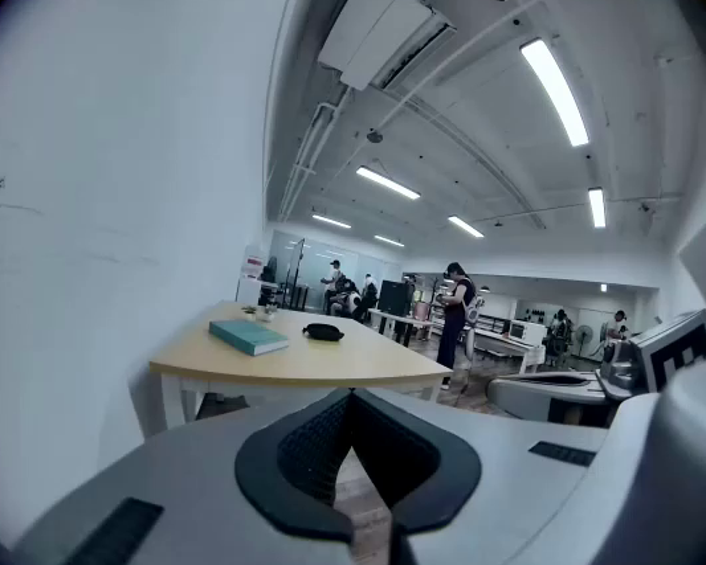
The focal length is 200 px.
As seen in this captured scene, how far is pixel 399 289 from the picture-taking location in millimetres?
2792

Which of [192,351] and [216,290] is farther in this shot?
[216,290]

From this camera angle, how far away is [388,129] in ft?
8.99

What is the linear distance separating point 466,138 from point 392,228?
322.7 centimetres

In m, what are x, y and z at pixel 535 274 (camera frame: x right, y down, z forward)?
(4.447, -0.220, 3.879)

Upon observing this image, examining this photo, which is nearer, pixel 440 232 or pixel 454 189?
pixel 454 189

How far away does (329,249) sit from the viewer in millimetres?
5162

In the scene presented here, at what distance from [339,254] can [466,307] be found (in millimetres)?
3533

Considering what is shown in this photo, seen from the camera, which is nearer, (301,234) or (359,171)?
(359,171)

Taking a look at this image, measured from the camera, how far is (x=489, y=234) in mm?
4685

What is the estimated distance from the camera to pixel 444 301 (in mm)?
2357

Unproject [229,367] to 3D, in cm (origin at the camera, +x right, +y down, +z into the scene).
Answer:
(-30.5, 20.9, 42.5)

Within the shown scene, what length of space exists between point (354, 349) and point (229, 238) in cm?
126.2

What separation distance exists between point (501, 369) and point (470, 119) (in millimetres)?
4461

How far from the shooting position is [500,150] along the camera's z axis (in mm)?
2291

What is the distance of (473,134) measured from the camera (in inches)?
86.53

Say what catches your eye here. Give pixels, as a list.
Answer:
- case (322, 331)

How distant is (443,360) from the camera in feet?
7.72
